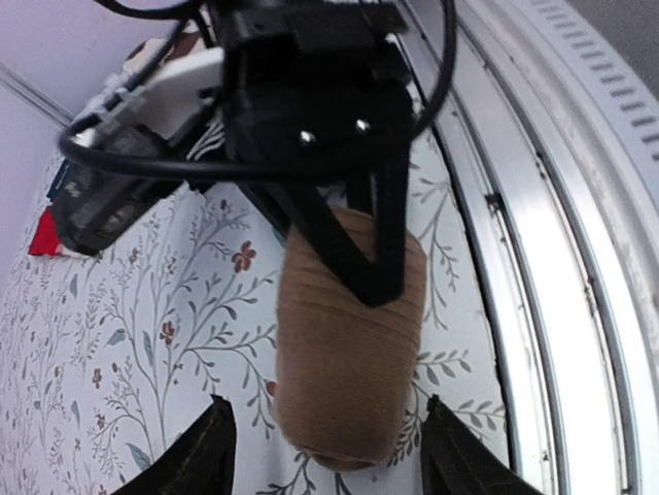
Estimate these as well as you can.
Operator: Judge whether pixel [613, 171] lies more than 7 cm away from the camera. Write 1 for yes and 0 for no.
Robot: 1
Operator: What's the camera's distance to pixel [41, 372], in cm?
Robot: 28 cm.
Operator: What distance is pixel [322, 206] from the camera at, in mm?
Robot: 115 mm.
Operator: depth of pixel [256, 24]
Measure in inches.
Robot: 4 in.
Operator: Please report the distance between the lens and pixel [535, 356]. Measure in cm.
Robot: 11 cm.
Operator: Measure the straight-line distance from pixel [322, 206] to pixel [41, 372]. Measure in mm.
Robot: 381 mm.
